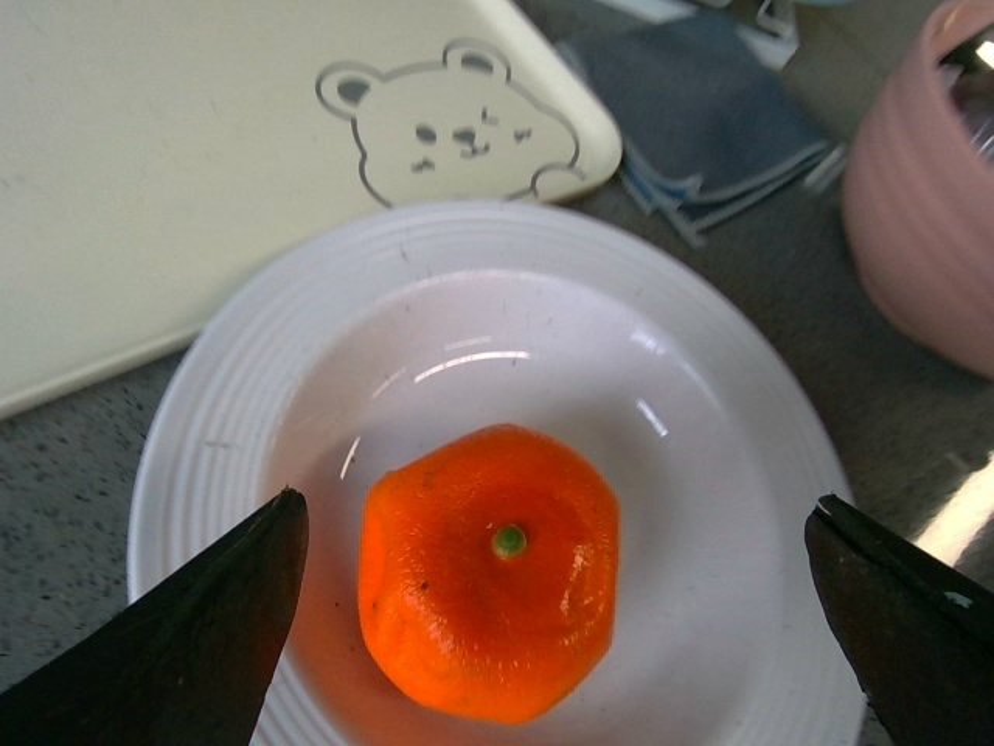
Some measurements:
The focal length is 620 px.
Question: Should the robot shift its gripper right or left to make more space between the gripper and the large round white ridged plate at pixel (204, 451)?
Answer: right

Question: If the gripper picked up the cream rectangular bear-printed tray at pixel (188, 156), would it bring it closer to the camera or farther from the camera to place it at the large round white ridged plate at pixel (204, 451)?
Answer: closer

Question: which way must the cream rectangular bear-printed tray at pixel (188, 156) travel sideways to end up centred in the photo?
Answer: right

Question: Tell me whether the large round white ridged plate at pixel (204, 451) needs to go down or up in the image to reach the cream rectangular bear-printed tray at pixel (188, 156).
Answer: up

